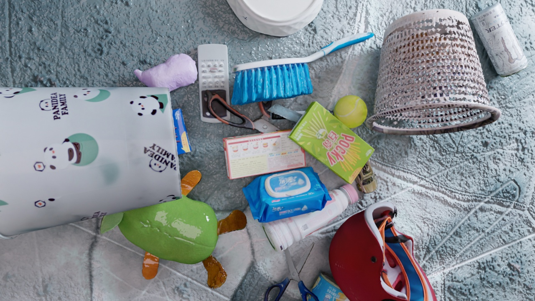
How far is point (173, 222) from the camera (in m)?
0.67
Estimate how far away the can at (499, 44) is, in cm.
80.6
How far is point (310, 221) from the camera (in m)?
0.73
